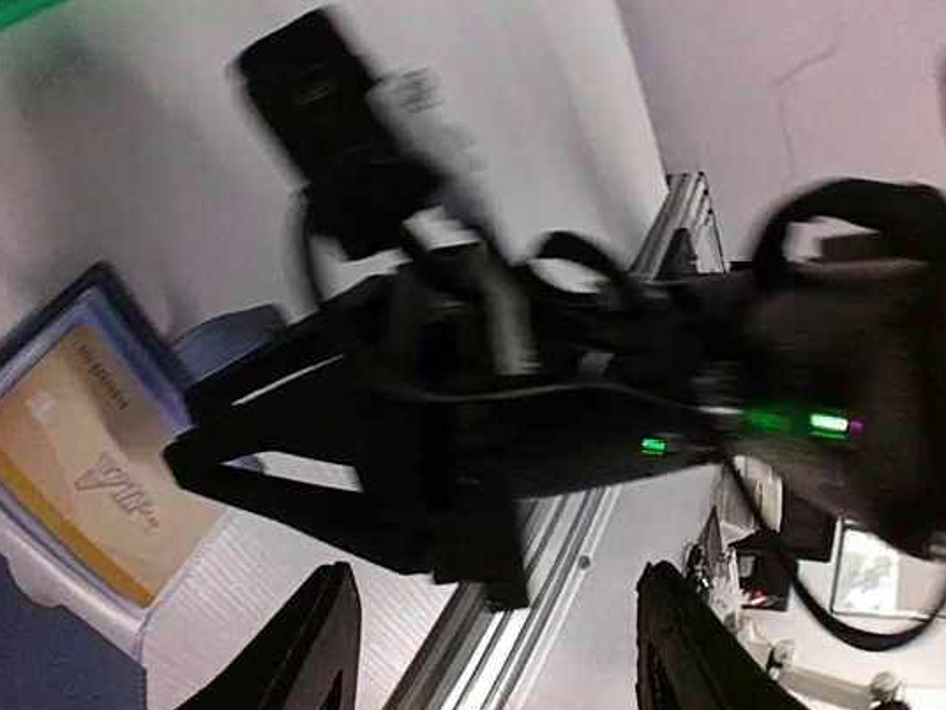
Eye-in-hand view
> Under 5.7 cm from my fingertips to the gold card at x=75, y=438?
No
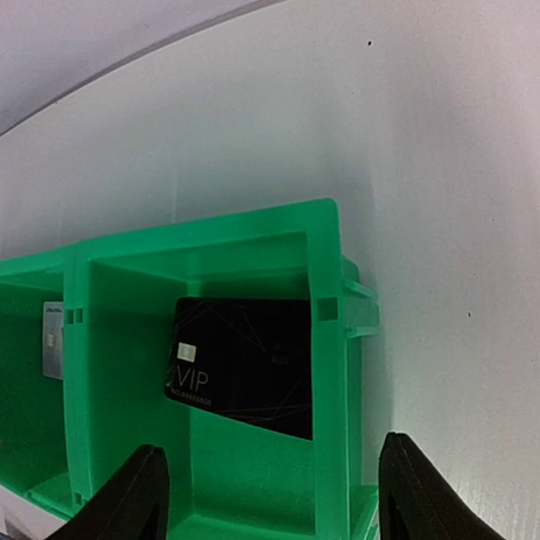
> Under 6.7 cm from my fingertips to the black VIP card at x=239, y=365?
No
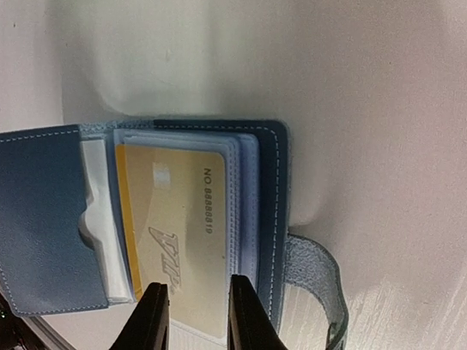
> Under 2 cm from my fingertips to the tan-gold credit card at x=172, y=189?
No
